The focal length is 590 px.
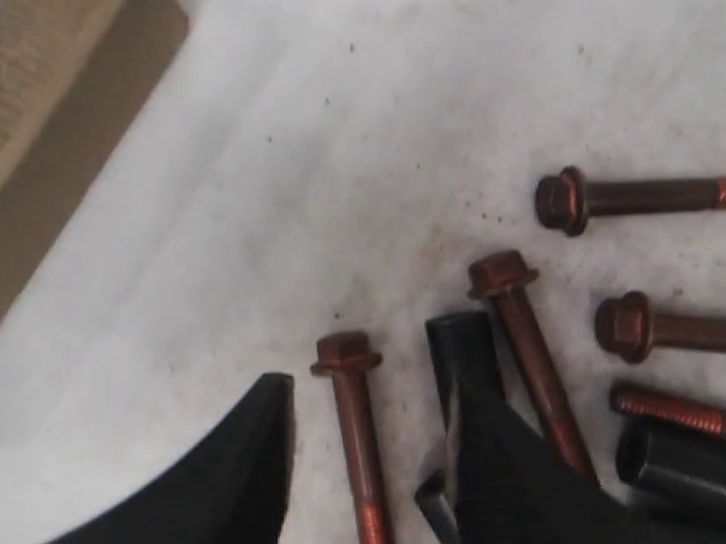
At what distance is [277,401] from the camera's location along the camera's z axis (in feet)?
0.330

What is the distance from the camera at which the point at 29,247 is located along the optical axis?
0.558 ft

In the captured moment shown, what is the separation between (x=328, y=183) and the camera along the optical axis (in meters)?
0.176

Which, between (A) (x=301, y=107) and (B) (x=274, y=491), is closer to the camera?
(B) (x=274, y=491)

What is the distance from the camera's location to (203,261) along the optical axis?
6.99 inches

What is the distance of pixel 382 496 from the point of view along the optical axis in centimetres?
16.7

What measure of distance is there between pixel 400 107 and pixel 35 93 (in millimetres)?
109

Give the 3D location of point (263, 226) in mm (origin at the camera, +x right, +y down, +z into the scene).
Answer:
(-30, -14, 177)

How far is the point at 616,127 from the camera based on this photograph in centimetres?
17.1

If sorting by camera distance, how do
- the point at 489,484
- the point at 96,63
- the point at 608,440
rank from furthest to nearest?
1. the point at 608,440
2. the point at 96,63
3. the point at 489,484

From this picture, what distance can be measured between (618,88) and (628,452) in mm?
102

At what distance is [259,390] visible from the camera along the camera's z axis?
10.5 cm

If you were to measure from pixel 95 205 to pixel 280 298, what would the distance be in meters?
0.063

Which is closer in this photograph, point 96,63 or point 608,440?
point 96,63

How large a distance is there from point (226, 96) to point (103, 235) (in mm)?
56

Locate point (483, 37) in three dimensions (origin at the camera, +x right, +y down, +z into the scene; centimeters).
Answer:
(3.6, -6.9, 17.4)

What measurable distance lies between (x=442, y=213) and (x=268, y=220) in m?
0.052

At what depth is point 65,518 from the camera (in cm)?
17.9

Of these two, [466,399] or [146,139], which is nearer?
[466,399]

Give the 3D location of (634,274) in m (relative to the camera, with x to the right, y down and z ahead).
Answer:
(0.077, 0.001, 0.170)

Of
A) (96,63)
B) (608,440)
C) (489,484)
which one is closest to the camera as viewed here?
(489,484)

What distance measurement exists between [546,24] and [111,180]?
5.43 inches

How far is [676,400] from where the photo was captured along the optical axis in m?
0.164
